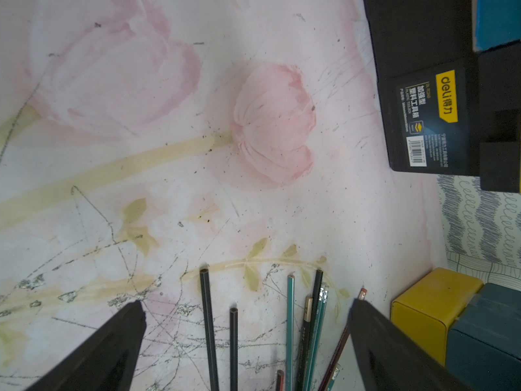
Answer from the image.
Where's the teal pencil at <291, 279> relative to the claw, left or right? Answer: right
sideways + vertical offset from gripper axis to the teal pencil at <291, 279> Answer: 4.8 centimetres right; 9.9 centimetres down
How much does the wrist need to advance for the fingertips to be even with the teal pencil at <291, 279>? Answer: 10.9 centimetres
